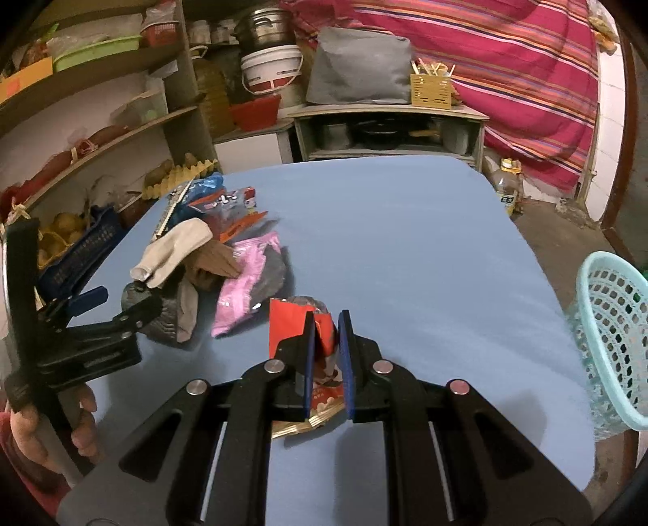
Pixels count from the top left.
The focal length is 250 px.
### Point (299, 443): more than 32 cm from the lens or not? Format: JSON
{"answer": false}

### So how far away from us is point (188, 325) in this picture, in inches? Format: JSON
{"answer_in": 8.1}

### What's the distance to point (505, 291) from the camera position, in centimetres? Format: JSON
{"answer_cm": 19.7}

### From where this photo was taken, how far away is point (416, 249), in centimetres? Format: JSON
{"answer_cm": 26.2}

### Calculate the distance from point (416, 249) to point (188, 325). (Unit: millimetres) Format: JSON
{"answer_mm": 248}

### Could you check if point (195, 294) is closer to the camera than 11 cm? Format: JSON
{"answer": false}

